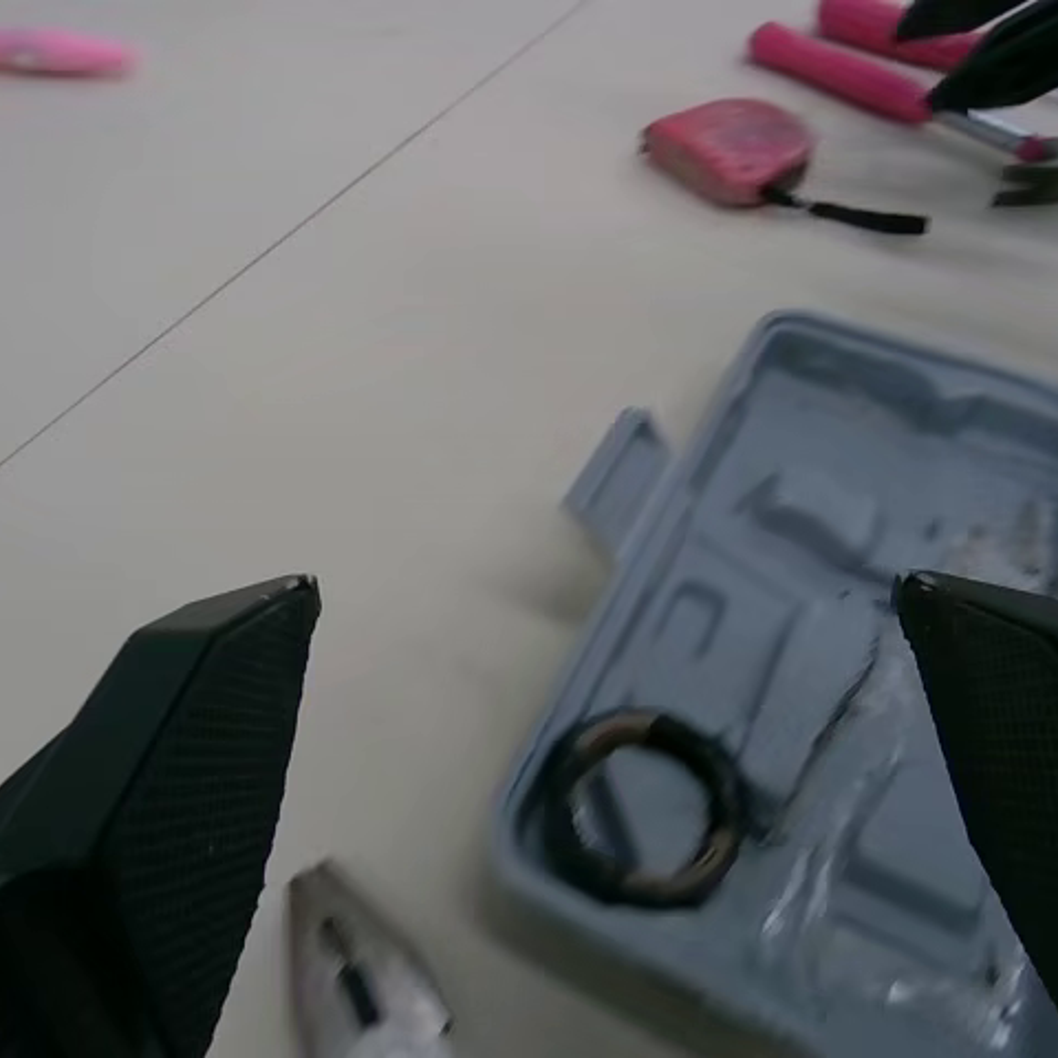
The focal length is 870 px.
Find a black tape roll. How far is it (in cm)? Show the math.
Pixel: (635, 728)
Edge pixels: (543, 795), (743, 822)
Apparent span = sqrt((743 - 543)^2 + (822 - 795)^2) = 202 px
True span ≈ 4.2 cm
Distance = focal length * true span / apparent span = 870 * 4.2 / 202 = 18.1 cm
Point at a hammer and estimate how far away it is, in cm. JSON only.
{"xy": [1056, 166], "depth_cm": 33.8}
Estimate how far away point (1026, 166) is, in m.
0.340
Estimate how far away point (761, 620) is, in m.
0.213
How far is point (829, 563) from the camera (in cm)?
22.4
